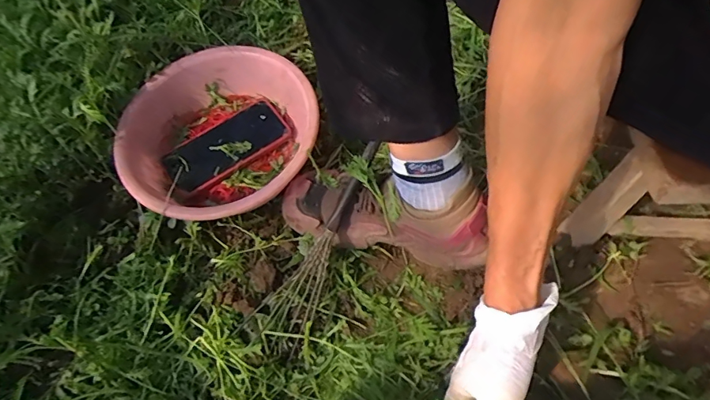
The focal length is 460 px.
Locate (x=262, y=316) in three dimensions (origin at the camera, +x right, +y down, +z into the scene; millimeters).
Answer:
(-101, 128, 510)

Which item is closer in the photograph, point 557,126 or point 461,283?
point 557,126

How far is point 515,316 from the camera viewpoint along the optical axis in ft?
1.15

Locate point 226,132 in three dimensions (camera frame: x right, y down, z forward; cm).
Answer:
(-17.8, -9.4, 64.4)

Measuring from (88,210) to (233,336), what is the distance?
284 millimetres

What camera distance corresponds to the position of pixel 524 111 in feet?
0.98

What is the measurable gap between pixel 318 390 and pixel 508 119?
34.5cm

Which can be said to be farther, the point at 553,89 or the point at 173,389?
the point at 173,389

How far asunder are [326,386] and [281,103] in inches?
15.35

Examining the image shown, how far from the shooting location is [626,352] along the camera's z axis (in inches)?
18.93

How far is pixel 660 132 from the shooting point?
1.193ft

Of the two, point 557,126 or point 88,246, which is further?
point 88,246

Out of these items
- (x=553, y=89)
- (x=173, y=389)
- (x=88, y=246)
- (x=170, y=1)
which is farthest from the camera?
(x=170, y=1)

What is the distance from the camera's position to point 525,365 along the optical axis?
350 millimetres

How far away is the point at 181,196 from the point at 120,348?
0.20 meters

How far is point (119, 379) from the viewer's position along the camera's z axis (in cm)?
48.6

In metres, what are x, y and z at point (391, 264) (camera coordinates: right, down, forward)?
(0.045, 0.078, 0.562)

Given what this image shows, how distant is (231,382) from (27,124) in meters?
0.42

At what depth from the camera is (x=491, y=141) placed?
0.32 m

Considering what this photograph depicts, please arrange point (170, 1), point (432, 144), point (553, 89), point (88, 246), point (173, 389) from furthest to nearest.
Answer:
point (170, 1), point (88, 246), point (173, 389), point (432, 144), point (553, 89)

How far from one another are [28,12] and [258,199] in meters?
0.46

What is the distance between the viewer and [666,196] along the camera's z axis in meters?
0.40

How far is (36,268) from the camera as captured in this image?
587mm
